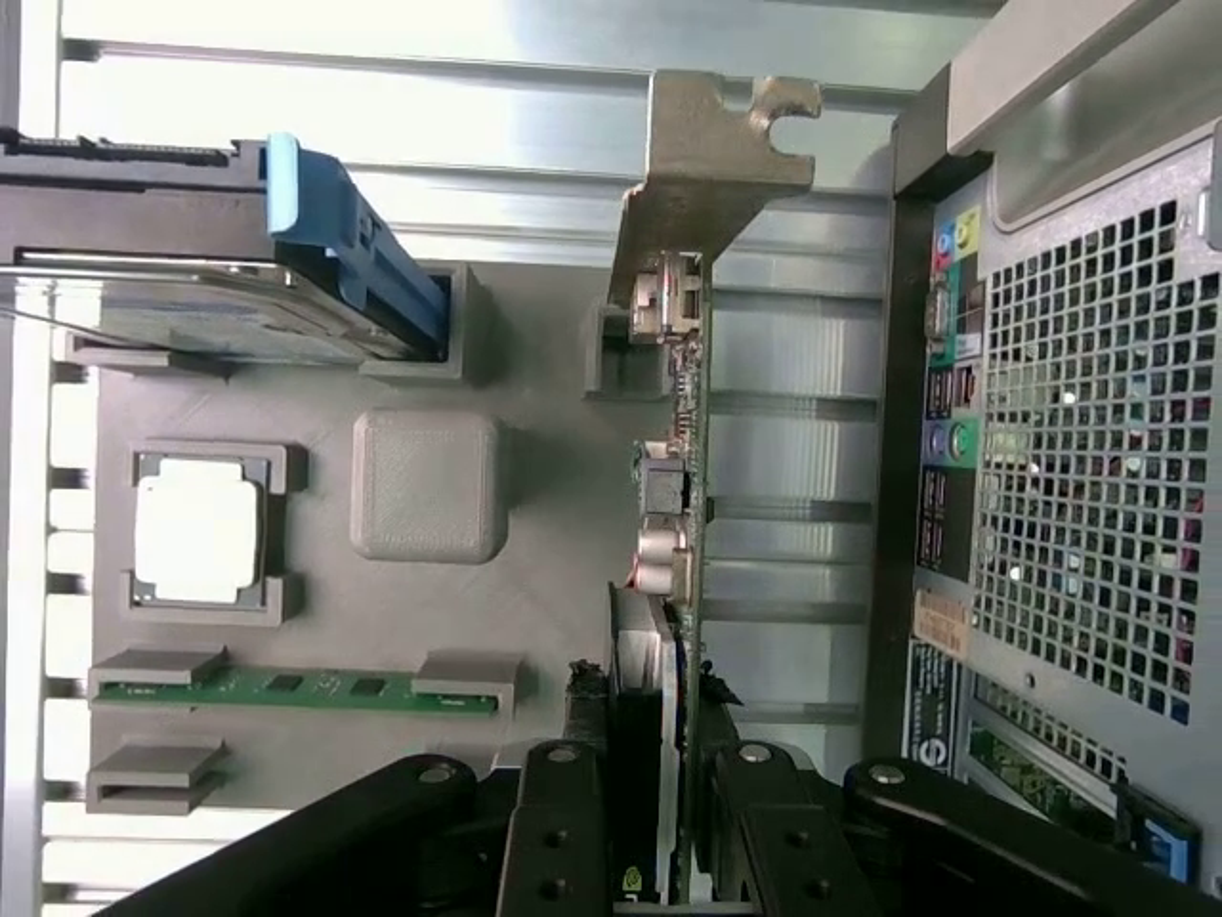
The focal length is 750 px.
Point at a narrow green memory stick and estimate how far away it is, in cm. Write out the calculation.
Pixel: (239, 686)
Opposite edges: (108, 682), (490, 695)
Size in pixels = √((490 − 108)² + (695 − 682)²) = 382 px
Actual size ≈ 13.2 cm
Depth = focal length × actual size ÷ size in pixels = 750 × 13.2 ÷ 382 = 25.9 cm
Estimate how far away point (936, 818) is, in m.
0.09
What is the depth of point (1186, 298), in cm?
15.9
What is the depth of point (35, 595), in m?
0.28
